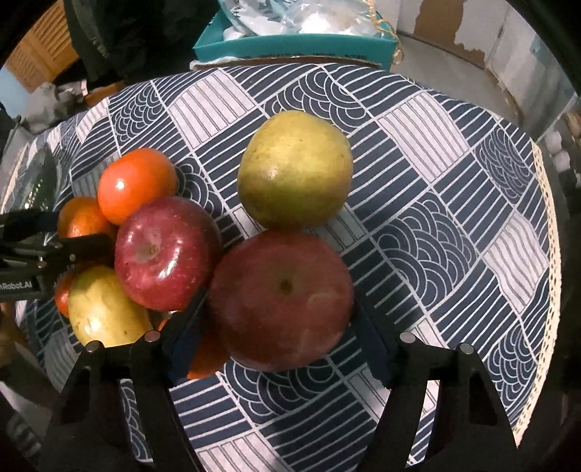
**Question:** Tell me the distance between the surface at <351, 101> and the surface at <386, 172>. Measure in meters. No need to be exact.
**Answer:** 0.07 metres

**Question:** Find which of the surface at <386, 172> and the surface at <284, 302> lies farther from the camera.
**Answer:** the surface at <386, 172>

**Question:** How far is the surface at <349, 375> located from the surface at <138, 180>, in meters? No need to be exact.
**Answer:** 0.19 metres

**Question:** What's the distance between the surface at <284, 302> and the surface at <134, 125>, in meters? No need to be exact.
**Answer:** 0.26 metres

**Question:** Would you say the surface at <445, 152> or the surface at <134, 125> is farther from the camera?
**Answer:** the surface at <134, 125>

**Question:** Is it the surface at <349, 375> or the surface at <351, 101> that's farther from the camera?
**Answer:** the surface at <351, 101>

